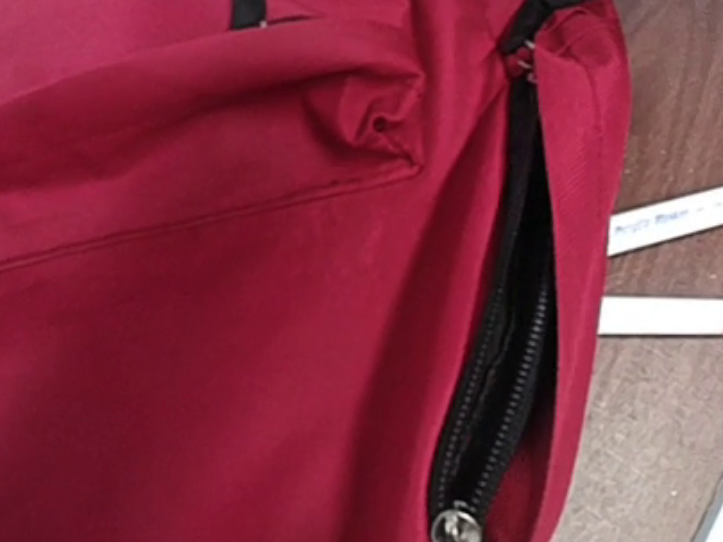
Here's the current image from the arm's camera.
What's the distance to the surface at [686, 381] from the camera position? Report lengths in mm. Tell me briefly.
Maybe 184mm.

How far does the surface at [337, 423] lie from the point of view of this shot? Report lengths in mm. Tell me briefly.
159mm or so.

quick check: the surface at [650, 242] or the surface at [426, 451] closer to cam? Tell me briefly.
Closer: the surface at [426, 451]

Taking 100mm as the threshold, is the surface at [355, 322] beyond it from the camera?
yes

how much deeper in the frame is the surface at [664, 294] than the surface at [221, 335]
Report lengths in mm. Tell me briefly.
Looks like 29mm.

